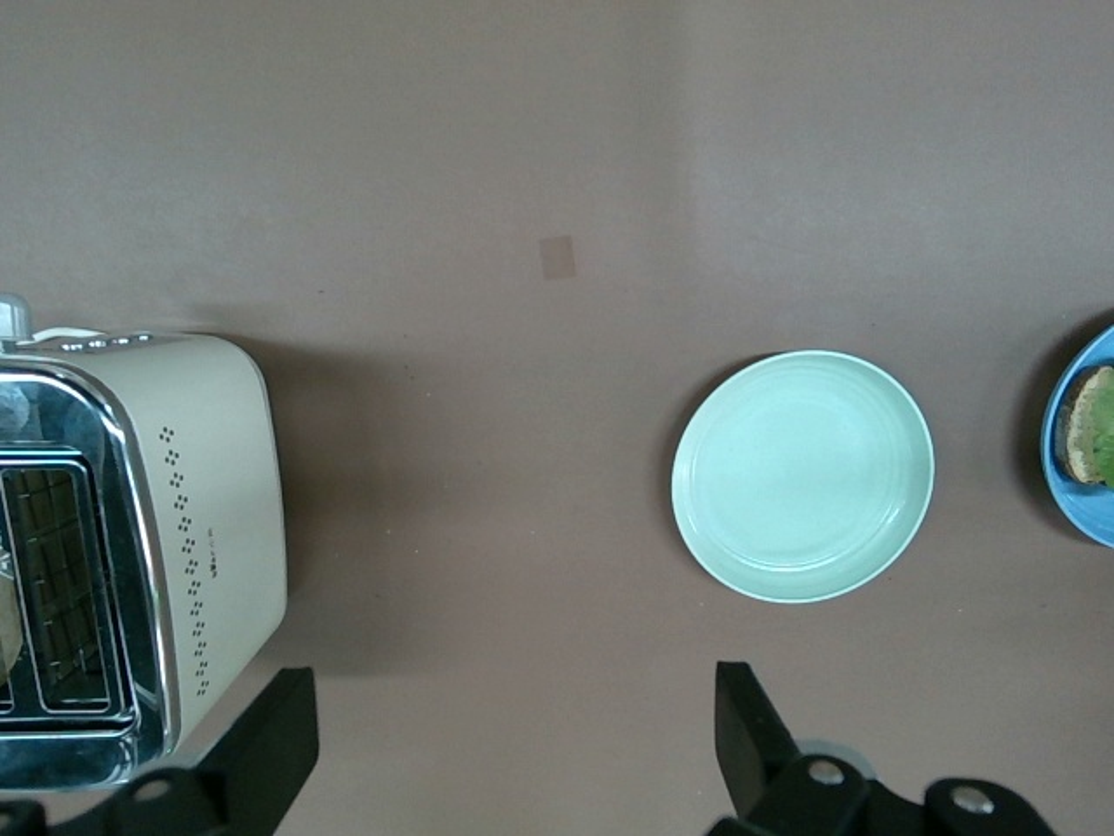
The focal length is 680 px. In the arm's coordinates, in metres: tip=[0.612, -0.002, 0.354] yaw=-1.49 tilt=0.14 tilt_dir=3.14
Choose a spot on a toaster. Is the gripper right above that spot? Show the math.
Toaster: at (145, 544)
Where the gripper would land: (554, 401)
Offset right in the image: about -0.213 m
Offset up in the image: about -0.039 m
Image right, in the arm's axes = (cos(yaw), sin(yaw)) = (cos(-1.49), sin(-1.49)) = (0.081, -0.997)
Image up, in the arm's axes = (-sin(yaw), cos(yaw)) = (0.997, 0.081)
Move = offset right * image right + offset up * image up = -0.213 * (0.081, -0.997) + (-0.039) * (0.997, 0.081) = (-0.056, 0.209) m
New position = tip + move = (0.612, -0.002) + (-0.056, 0.209) = (0.556, 0.207) m
Distance to move = sqrt((-0.056)^2 + 0.209^2) = 0.216 m
Lined up (within 0.02 m)? 0.216 >= 0.02, so no
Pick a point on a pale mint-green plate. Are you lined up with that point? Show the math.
Pale mint-green plate: at (803, 469)
Where the gripper would land: (554, 401)
Offset right in the image: about 0.192 m
Offset up in the image: about -0.055 m
Image right, in the arm's axes = (cos(yaw), sin(yaw)) = (cos(-1.49), sin(-1.49)) = (0.081, -0.997)
Image up, in the arm's axes = (-sin(yaw), cos(yaw)) = (0.997, 0.081)
Move = offset right * image right + offset up * image up = 0.192 * (0.081, -0.997) + (-0.055) * (0.997, 0.081) = (-0.039, -0.196) m
New position = tip + move = (0.612, -0.002) + (-0.039, -0.196) = (0.573, -0.198) m
Distance to move = sqrt((-0.039)^2 + (-0.196)^2) = 0.200 m
Lined up (within 0.02 m)? 0.200 >= 0.02, so no
